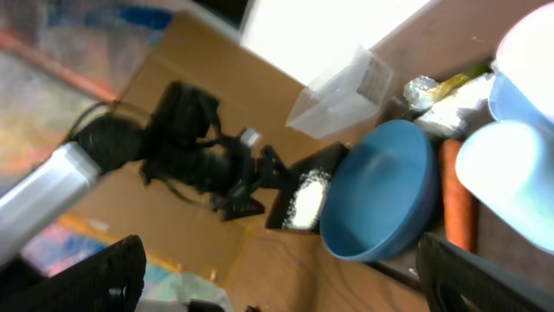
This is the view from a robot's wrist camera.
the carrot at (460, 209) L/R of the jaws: right
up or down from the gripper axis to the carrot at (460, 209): down
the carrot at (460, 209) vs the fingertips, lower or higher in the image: higher
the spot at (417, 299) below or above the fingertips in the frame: below
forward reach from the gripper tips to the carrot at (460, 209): 14.9 cm
